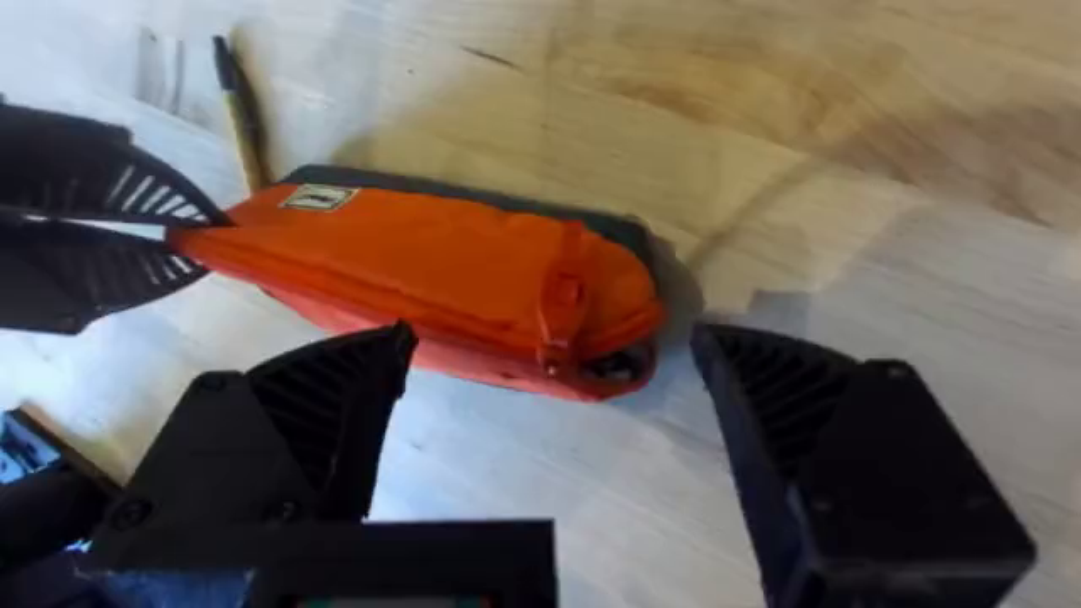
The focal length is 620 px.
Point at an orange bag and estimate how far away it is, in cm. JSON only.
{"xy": [524, 296], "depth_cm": 22.3}
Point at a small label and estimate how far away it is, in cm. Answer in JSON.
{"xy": [313, 196], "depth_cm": 29.4}
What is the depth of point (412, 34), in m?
0.32
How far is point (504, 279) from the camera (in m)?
0.23
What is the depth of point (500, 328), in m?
0.22
